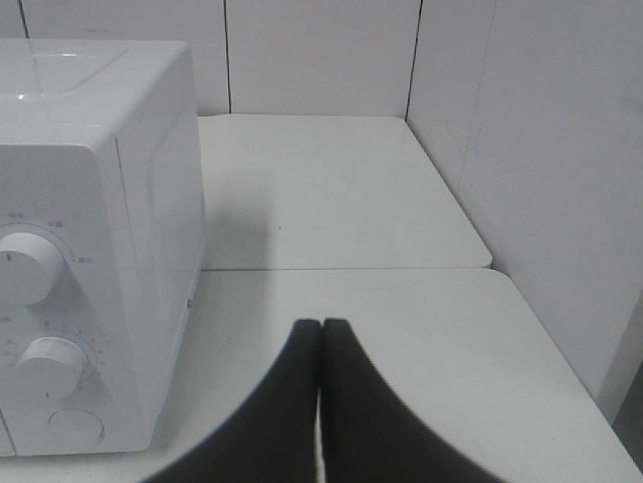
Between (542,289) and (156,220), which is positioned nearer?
(156,220)

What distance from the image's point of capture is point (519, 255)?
0.548 meters

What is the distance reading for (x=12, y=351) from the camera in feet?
1.029

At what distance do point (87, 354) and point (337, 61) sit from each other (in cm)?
70.3

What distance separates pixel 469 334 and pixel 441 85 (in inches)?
16.20

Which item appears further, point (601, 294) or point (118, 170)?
point (601, 294)

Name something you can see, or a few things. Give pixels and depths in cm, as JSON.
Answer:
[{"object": "tiled wall", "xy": [546, 150], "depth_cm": 48.5}]

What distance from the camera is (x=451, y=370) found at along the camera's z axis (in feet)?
1.498

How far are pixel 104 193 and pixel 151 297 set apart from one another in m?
0.105

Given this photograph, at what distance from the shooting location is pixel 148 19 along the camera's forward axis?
81.9cm

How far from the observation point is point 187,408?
42.4cm

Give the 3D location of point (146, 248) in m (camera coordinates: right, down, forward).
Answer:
(-0.118, 0.004, 0.343)

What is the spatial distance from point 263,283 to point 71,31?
57.7cm

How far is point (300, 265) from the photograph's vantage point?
0.586 meters

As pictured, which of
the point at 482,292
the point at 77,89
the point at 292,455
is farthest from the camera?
the point at 482,292

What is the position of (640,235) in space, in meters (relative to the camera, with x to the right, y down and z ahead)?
(0.231, -0.004, 0.371)

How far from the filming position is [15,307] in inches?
11.73

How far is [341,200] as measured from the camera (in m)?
0.713
